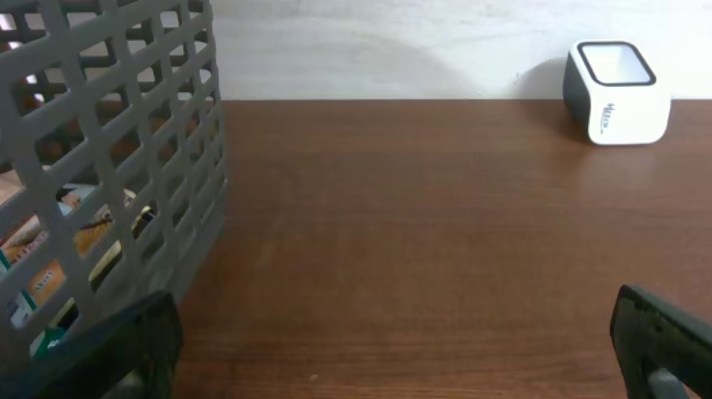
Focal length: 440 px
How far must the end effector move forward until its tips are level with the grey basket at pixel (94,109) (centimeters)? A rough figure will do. 11 cm
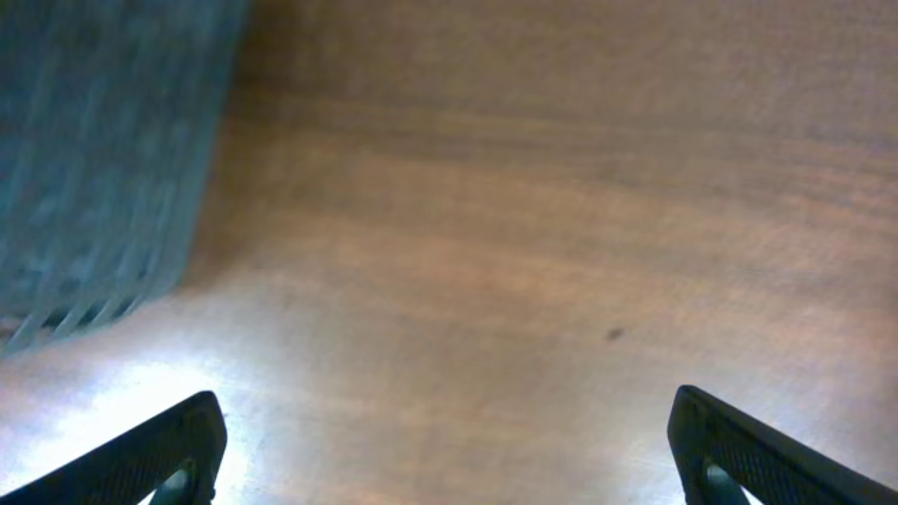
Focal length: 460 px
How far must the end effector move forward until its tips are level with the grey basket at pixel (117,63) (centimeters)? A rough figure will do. 15 cm
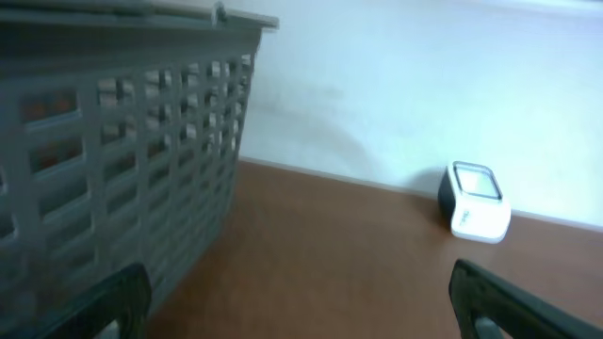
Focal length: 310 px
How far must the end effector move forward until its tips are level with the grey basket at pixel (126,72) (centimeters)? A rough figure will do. 10 cm
